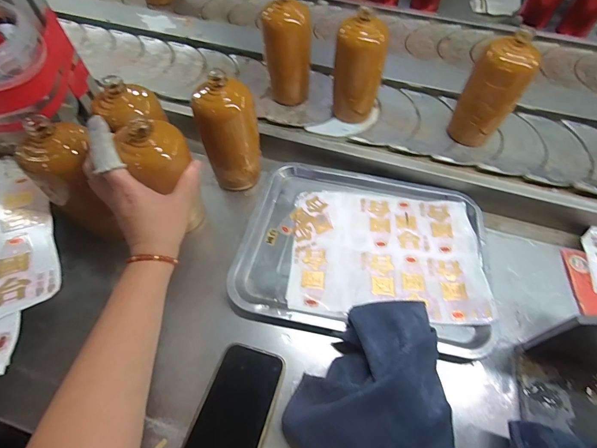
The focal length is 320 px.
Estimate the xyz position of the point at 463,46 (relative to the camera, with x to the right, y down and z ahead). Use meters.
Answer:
(0.393, -0.421, 0.712)

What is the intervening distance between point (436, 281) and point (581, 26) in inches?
33.63

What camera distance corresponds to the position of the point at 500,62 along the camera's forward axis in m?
0.427

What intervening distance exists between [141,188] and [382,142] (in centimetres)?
38.5

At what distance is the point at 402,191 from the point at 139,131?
393 millimetres

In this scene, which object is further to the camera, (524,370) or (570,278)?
(570,278)

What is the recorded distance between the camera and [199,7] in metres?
0.832

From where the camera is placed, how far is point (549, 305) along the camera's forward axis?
0.436m

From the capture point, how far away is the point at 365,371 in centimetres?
35.5

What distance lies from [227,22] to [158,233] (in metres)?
0.621

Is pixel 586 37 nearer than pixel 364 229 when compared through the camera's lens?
No

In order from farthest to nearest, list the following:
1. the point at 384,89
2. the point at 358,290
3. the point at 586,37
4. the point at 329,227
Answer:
the point at 586,37
the point at 384,89
the point at 329,227
the point at 358,290

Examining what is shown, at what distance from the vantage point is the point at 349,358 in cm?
37.1

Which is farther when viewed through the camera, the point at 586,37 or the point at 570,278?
the point at 586,37

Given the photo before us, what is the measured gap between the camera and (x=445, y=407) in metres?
0.352

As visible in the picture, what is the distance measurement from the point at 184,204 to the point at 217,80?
0.166 meters

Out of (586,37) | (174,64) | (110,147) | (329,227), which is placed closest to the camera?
(110,147)

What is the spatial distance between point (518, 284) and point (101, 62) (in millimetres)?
905

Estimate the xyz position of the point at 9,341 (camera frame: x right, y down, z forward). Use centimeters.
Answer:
(-28.7, 11.5, 35.3)

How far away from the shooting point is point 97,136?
1.135ft

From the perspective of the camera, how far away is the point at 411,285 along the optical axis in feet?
1.470

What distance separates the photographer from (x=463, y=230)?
49.3 cm

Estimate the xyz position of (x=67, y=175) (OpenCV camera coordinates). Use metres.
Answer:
(-0.271, -0.058, 0.400)
